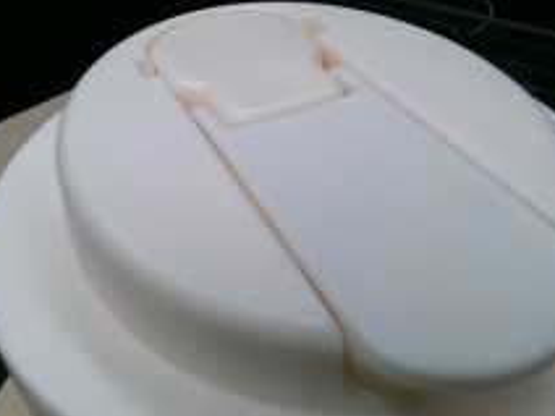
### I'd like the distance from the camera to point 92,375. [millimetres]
55 mm.

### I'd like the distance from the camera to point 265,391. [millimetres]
53 mm.

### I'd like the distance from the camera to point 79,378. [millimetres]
55 mm.

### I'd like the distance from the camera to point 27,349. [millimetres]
57 mm.

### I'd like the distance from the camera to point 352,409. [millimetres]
53 mm.

